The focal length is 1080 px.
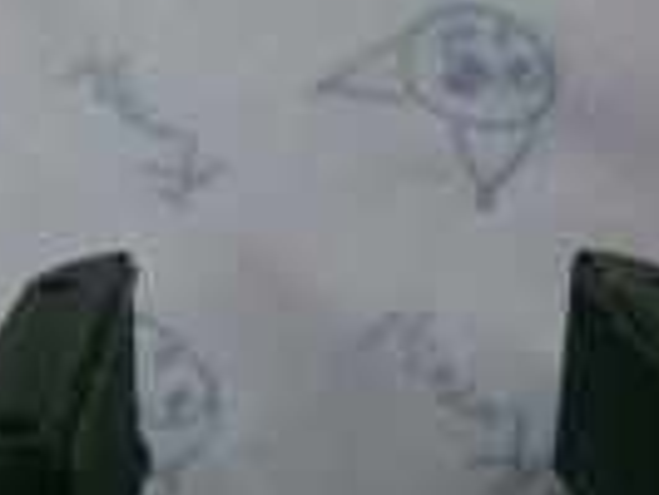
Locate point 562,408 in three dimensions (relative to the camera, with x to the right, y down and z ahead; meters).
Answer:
(0.022, 0.016, 0.106)

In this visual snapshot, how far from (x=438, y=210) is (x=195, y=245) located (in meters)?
0.029

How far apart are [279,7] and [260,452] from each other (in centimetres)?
6.1

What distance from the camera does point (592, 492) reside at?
91mm

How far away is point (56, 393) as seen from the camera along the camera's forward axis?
0.073 meters

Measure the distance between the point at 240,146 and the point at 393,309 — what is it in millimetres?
30

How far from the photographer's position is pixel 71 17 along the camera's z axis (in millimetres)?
147

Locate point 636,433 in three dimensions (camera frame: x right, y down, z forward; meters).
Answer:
(0.022, 0.014, 0.080)

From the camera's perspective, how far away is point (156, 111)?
0.138 m

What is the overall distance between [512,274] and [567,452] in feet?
0.074

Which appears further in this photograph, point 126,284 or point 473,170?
point 473,170

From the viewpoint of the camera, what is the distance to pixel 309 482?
0.114m

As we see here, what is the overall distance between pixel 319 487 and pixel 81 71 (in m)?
0.065

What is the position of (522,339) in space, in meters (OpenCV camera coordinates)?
(0.021, 0.010, 0.119)

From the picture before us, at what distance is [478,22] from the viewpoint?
0.458ft

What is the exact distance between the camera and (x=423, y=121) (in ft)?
0.437

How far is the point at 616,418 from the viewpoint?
0.084 meters

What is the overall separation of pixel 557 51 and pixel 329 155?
3.1cm

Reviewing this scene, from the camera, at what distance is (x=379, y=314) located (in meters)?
0.122
